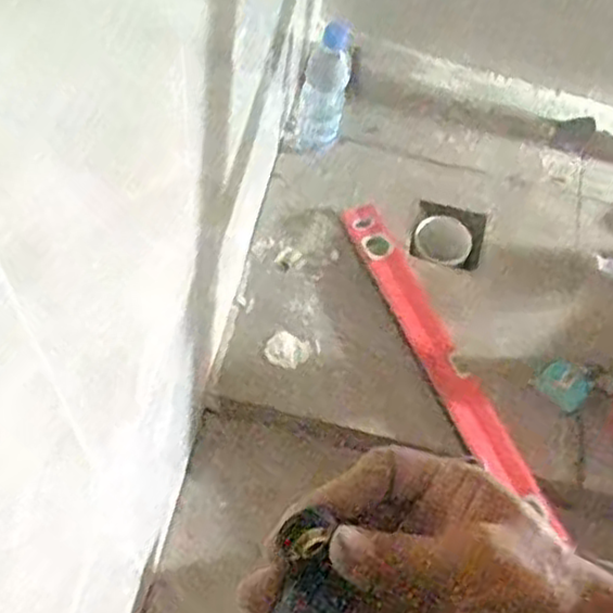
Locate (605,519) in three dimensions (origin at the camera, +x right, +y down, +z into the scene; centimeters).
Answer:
(42.4, 30.1, 112.5)

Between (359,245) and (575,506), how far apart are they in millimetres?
490

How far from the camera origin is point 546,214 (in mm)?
1304

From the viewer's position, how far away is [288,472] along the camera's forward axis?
1.080 metres

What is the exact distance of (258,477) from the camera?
1.075m

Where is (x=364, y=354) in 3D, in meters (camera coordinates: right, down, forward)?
(0.082, 0.068, 1.128)

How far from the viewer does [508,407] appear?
3.699ft

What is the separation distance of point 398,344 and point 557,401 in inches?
9.14

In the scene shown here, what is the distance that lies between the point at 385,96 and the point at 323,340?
50.2cm

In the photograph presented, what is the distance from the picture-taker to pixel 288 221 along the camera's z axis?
1.234 metres

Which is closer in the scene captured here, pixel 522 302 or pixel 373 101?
pixel 522 302

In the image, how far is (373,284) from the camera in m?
1.171

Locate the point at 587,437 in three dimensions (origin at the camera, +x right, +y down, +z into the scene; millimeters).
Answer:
(389, 182, 1102)

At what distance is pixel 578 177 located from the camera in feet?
4.390

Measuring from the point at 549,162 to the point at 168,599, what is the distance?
2.972 feet

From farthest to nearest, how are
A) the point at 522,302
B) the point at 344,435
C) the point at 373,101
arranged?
the point at 373,101, the point at 522,302, the point at 344,435

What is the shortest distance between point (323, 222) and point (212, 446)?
0.387 m

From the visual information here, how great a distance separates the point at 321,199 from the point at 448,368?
1.246ft

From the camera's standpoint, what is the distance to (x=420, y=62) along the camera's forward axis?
4.546ft

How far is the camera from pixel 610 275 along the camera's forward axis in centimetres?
120.0

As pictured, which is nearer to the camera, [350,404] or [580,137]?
[350,404]

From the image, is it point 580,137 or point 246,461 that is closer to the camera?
point 246,461

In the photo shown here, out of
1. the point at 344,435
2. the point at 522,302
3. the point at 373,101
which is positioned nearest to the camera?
the point at 344,435
